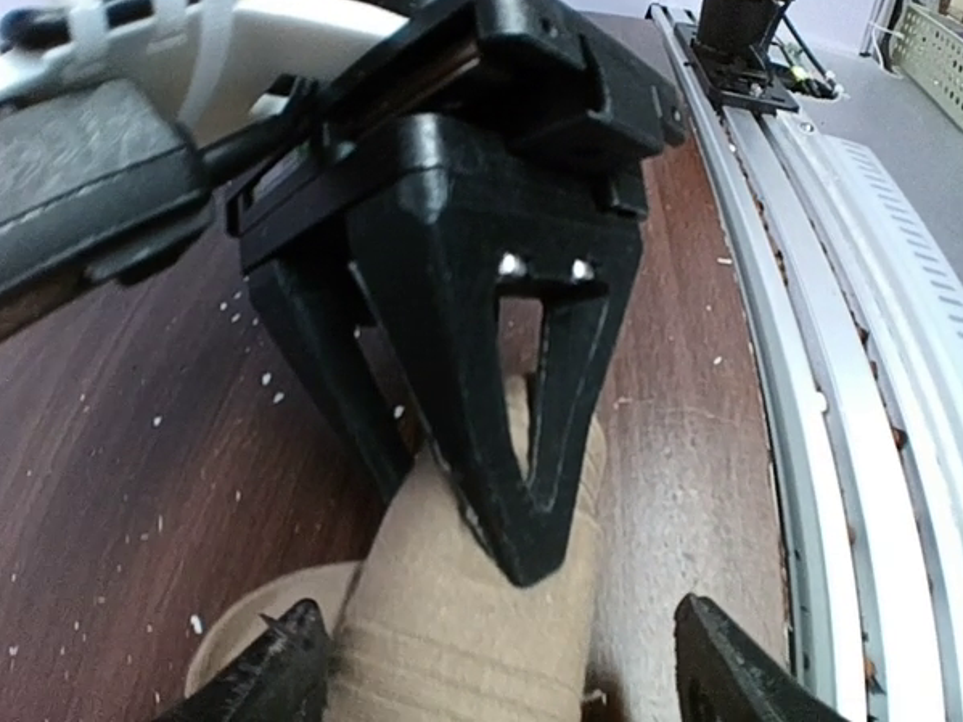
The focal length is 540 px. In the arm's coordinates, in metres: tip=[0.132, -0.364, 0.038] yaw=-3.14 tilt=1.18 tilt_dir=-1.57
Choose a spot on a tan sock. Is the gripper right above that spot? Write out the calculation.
Tan sock: at (441, 640)
Going straight down, the gripper lands at: (502, 628)
Gap right in the image ≈ -0.011 m
Gap up in the image ≈ -0.004 m
Image right, in the arm's axes = (cos(yaw), sin(yaw)) = (cos(-3.14), sin(-3.14)) = (-1.000, -0.002)
Image up, in the arm's axes = (-sin(yaw), cos(yaw)) = (0.002, -1.000)
Move = gap right × image right + gap up × image up = -0.011 × (-1.000, -0.002) + (-0.004) × (0.002, -1.000) = (0.011, 0.004) m
Target = tip + move = (0.132, -0.364) + (0.011, 0.004) = (0.143, -0.360) m
Distance to move = √(0.011² + 0.004²) = 0.012 m
Lined up (within 0.02 m)? 0.012 < 0.02, so yes
